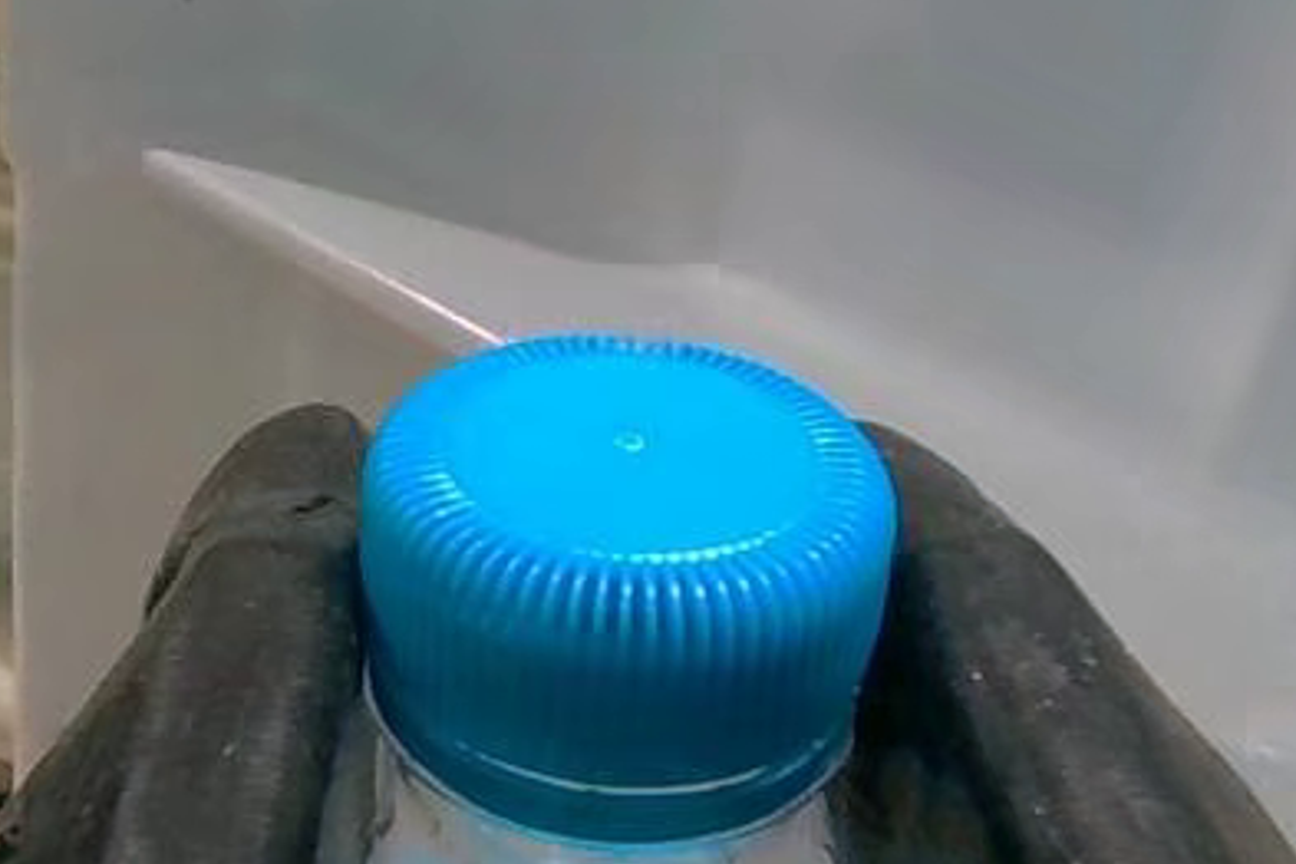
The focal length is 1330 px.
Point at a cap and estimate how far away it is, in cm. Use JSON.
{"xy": [628, 539], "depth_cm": 6.7}
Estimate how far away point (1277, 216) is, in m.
0.20
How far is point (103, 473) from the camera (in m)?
0.39
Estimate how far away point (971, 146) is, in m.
0.24
